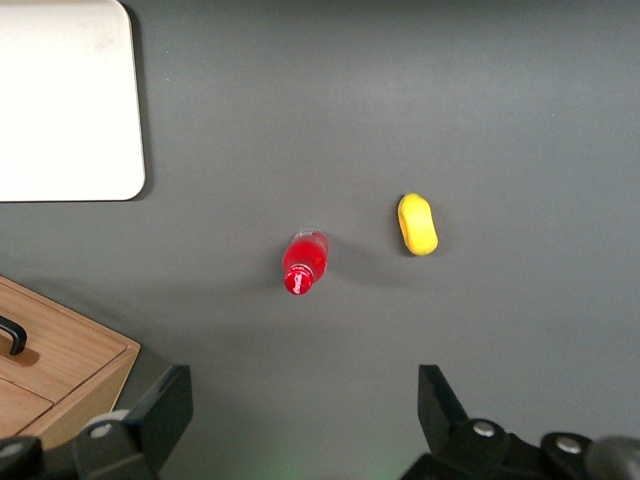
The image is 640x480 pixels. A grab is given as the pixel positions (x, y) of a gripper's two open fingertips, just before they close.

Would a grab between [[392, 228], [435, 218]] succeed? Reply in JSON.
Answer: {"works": true}

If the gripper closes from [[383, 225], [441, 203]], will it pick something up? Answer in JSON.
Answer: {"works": true}

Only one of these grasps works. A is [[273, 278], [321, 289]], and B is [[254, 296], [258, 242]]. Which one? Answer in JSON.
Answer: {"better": "A", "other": "misses"}

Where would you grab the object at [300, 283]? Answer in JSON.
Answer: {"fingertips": [[274, 259], [327, 286]]}

